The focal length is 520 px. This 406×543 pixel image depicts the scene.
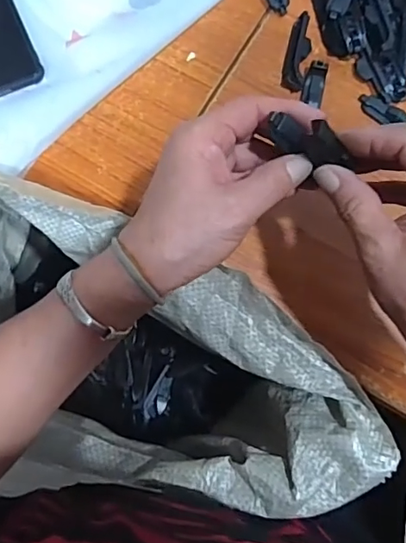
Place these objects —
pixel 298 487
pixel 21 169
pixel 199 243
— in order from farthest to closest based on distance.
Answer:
1. pixel 21 169
2. pixel 298 487
3. pixel 199 243

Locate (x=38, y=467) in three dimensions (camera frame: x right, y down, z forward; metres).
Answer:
(-0.137, 0.162, 0.442)

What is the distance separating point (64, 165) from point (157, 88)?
106 millimetres

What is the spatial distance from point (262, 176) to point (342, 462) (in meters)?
0.215

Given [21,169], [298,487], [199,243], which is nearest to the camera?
[199,243]

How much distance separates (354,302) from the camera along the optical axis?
1.381 feet

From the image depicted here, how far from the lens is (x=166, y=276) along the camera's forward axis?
28.5cm

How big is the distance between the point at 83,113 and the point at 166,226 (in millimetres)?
209

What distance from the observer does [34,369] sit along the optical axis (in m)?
0.289

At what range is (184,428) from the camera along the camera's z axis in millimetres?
581

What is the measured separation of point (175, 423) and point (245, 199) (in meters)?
0.366

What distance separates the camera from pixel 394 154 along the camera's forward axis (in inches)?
10.82

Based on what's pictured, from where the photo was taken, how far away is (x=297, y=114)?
0.977 ft

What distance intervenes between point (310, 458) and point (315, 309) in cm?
11.3

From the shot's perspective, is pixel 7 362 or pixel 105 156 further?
pixel 105 156

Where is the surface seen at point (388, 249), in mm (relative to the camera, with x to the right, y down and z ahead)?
(96, -12, 270)

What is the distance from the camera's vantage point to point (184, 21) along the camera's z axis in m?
0.447

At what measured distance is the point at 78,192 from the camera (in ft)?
1.405

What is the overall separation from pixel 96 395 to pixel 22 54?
36.8cm

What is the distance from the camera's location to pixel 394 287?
0.273 metres

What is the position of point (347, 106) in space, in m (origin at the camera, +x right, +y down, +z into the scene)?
(0.128, -0.146, 0.451)

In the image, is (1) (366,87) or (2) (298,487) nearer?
(2) (298,487)
